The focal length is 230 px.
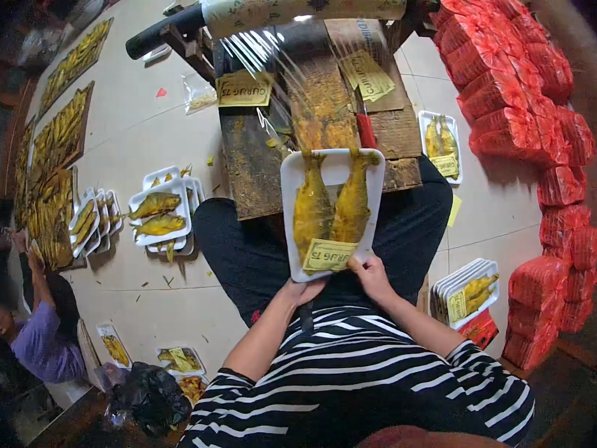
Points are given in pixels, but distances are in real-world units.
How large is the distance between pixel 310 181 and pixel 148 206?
1.554 ft

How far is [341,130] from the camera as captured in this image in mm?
330

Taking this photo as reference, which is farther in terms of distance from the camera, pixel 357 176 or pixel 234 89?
pixel 234 89

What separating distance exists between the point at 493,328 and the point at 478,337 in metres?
0.118

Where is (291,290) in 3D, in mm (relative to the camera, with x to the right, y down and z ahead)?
(-12, 118, 398)

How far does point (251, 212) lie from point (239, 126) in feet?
0.526

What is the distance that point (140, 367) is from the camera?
25.13 inches

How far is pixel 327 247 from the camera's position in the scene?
36.2 cm

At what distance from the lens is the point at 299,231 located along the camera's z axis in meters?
0.341

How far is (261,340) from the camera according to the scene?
362 mm

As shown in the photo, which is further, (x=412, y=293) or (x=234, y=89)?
(x=412, y=293)

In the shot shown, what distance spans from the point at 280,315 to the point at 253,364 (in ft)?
0.339

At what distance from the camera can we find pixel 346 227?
35.1 centimetres

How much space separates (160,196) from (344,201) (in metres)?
0.469

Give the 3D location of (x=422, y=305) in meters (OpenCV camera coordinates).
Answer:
(0.389, 0.253, 0.609)

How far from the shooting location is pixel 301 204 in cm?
31.9

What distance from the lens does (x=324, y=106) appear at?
12.79 inches

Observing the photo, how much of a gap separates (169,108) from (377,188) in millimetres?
687

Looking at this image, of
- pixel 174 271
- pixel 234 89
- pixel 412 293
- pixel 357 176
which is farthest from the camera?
pixel 174 271

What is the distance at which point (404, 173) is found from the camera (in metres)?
0.384

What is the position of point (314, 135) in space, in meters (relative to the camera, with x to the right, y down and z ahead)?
(0.025, -0.135, 0.332)

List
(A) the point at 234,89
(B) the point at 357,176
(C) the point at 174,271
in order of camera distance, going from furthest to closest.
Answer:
(C) the point at 174,271, (A) the point at 234,89, (B) the point at 357,176
